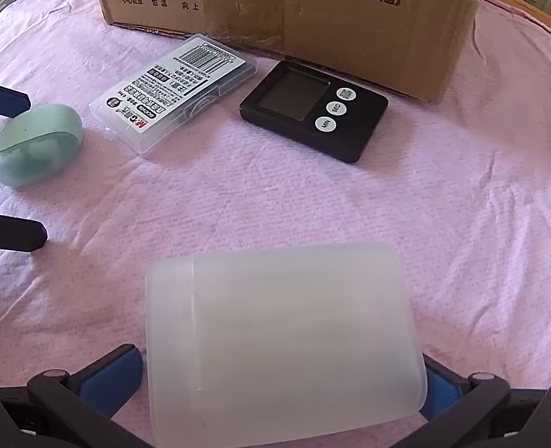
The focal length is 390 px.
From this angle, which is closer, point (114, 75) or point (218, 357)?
point (218, 357)

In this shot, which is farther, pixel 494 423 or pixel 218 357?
pixel 218 357

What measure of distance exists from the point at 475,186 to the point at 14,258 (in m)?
0.237

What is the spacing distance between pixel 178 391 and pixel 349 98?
169 mm

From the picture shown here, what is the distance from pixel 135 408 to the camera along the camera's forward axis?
0.125m

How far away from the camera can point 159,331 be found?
111 millimetres

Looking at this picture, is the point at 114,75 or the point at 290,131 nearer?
the point at 290,131

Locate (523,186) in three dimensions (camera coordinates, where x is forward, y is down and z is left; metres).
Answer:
(0.190, -0.024, -0.138)

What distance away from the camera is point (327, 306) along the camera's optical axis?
0.112 meters

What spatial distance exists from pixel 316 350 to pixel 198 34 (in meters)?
0.212

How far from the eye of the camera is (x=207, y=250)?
0.554ft

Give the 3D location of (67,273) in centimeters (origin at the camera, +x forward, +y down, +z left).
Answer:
(16.1, 2.1, 9.4)

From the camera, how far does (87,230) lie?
172mm

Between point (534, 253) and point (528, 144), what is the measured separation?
0.080 meters

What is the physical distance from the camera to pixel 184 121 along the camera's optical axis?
0.202 meters

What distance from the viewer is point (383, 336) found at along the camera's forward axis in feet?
0.349

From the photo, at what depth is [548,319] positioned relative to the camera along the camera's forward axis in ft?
0.488

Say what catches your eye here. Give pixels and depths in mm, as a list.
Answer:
- frosted white plastic container (280, 347): 107 mm
- black digital timer (314, 110): 200 mm
